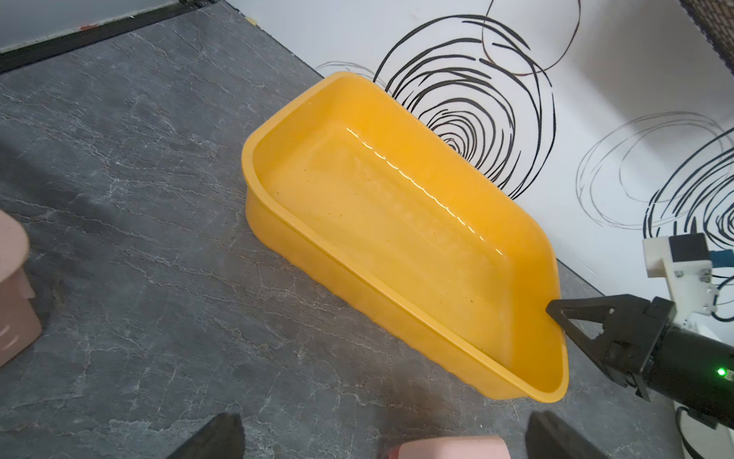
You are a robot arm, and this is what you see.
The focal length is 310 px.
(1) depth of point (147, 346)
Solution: around 8.1 in
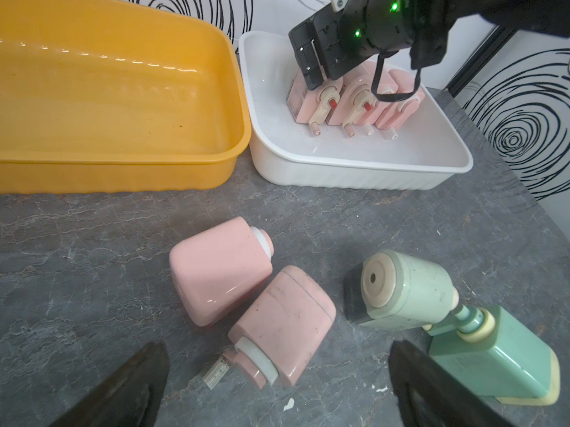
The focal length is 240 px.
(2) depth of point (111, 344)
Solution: around 7.5 in
